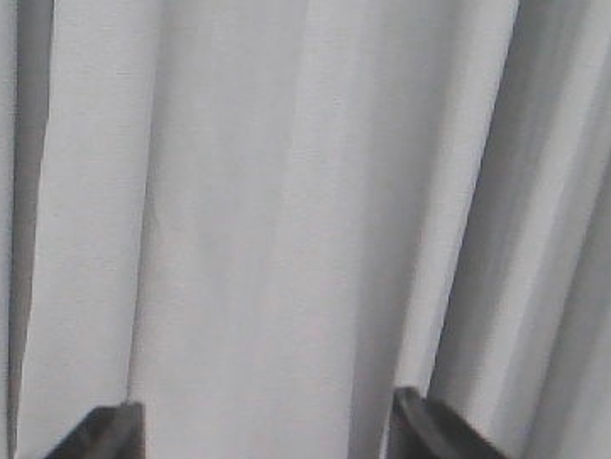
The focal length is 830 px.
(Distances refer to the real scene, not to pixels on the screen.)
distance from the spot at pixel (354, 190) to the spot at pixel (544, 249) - 15.3 cm.
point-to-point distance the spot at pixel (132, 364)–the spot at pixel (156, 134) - 18.9 cm.
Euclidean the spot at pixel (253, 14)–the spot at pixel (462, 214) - 21.2 cm.
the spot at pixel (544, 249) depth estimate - 63.9 cm.
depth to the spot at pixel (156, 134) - 62.1 cm.
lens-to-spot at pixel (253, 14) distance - 60.3 cm.
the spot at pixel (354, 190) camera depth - 61.2 cm.
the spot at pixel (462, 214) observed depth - 62.3 cm.
